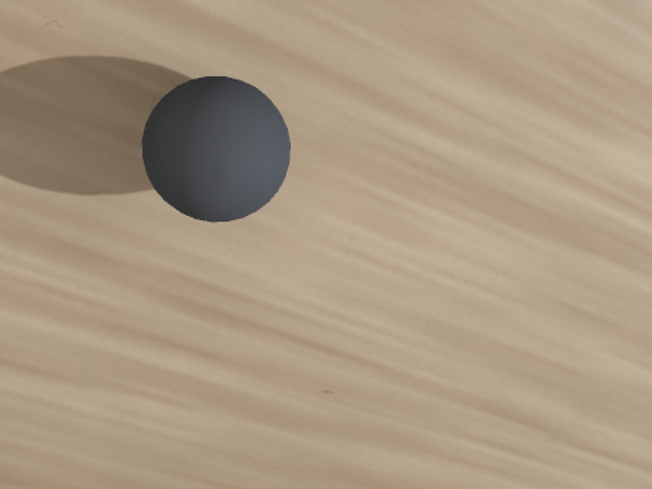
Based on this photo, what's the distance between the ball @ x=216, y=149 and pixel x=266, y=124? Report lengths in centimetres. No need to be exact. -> Approximately 1 centimetre
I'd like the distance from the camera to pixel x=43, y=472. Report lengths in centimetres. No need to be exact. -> Approximately 23 centimetres
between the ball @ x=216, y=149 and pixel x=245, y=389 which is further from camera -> Pixel x=245, y=389
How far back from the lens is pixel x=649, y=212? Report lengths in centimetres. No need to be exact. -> Approximately 24 centimetres
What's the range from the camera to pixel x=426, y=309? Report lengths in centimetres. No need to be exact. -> Approximately 24 centimetres
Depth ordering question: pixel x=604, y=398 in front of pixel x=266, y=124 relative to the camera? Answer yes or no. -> No
